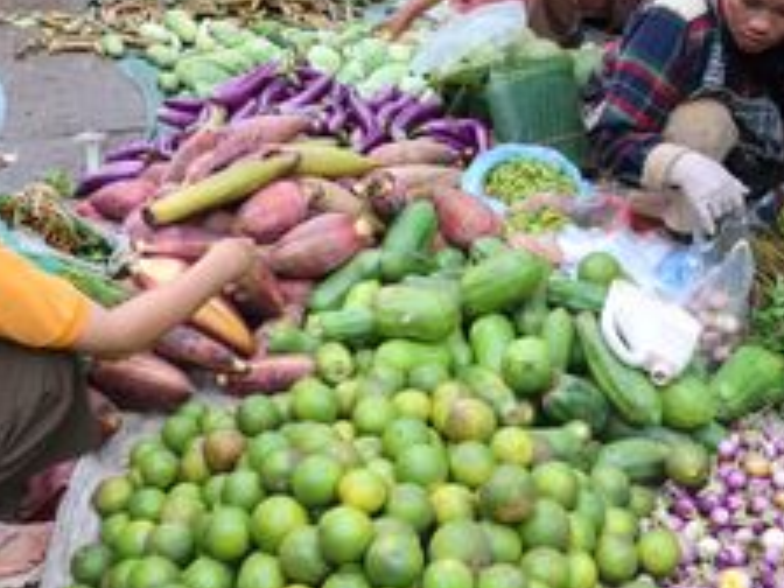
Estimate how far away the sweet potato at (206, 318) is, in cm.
295.9
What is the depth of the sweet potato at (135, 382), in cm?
293.4
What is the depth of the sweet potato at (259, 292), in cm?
308.2
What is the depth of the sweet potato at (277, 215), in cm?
329.7
